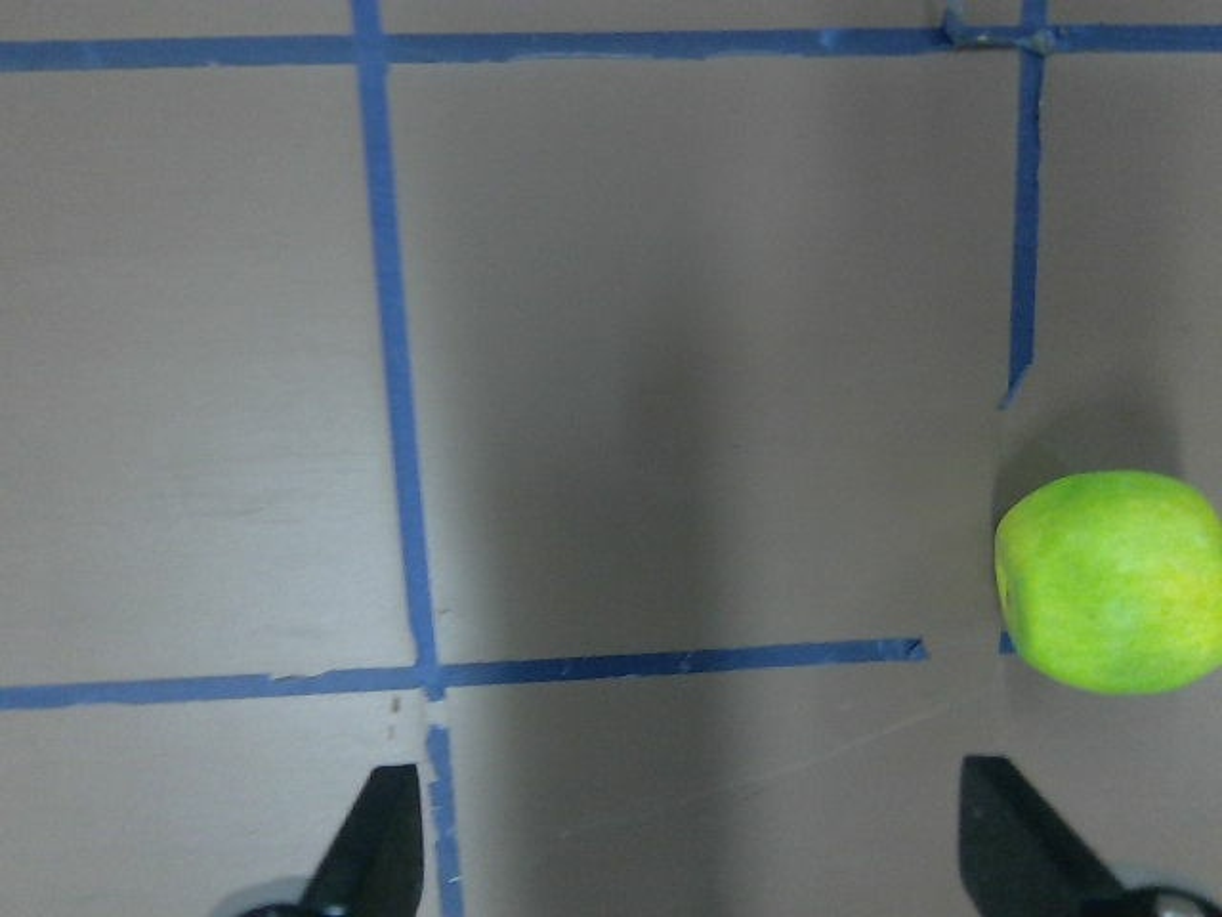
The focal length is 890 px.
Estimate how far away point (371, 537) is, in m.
0.348
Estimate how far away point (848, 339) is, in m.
0.346
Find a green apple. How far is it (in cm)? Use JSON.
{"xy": [1110, 554], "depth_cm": 31.3}
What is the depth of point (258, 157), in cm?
32.2
